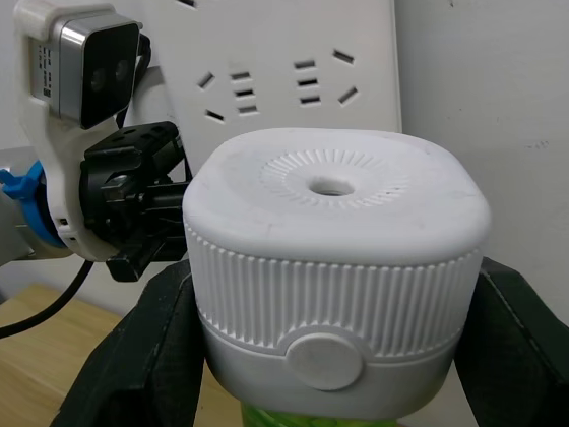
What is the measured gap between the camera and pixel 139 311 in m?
0.070

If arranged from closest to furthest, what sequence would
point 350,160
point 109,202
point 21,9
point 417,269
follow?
point 417,269 → point 350,160 → point 21,9 → point 109,202

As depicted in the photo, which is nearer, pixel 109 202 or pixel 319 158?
pixel 319 158

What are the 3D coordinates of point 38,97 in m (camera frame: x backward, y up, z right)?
(-0.148, 0.044, -0.092)

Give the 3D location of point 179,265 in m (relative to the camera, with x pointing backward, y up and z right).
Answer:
(-0.085, -0.011, -0.022)

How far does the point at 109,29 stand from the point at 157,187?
0.062m

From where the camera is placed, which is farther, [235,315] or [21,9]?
[21,9]

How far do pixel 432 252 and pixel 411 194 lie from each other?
0.015m

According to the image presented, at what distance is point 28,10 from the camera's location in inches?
5.14

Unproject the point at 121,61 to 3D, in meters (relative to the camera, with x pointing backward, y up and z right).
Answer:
(-0.155, 0.060, -0.064)

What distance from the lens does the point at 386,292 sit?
61 mm

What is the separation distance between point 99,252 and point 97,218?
0.060 feet

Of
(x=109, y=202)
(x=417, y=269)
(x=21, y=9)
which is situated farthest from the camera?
(x=109, y=202)

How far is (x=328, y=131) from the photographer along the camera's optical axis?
9.8 cm

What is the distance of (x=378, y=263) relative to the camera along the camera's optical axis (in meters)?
0.059

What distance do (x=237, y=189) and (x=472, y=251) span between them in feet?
0.136

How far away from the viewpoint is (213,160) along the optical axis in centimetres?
8.5

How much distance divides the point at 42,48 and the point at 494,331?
160 mm

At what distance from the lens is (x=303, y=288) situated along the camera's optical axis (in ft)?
0.203

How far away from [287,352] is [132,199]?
0.120m

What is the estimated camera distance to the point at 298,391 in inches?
2.74

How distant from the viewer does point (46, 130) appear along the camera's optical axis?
153 millimetres

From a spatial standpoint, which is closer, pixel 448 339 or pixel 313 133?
pixel 448 339
